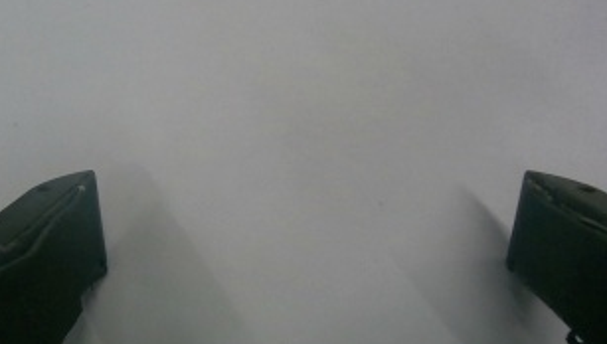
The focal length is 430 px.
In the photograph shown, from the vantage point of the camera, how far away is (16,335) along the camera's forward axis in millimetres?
59

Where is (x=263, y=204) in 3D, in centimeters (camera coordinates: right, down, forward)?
(-1.1, 0.9, 11.3)

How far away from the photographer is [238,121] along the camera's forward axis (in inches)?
4.76

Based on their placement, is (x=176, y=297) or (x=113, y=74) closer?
(x=176, y=297)

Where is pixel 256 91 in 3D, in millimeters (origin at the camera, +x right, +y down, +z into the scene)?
(-14, -23, 125)

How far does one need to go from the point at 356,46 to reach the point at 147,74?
64 mm

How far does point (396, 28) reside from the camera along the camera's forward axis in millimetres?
138

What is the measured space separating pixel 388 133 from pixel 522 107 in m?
0.042

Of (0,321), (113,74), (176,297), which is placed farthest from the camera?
(113,74)

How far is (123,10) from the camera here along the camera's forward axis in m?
0.132

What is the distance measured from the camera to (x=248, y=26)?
13.4 centimetres

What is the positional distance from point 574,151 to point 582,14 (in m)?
0.050

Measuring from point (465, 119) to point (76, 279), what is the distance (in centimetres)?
10.8

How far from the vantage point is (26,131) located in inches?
4.46

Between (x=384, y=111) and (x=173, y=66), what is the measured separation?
64mm

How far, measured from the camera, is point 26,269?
61mm

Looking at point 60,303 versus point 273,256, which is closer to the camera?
point 60,303

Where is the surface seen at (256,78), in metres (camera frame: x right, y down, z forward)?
(-0.014, -0.028, 0.127)

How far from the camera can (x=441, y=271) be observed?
4.39 inches

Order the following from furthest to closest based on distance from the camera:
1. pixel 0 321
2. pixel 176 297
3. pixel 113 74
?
pixel 113 74, pixel 176 297, pixel 0 321

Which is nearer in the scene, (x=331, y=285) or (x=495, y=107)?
(x=331, y=285)

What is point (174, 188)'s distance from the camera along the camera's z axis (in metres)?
0.112

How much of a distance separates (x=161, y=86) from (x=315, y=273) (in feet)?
0.226
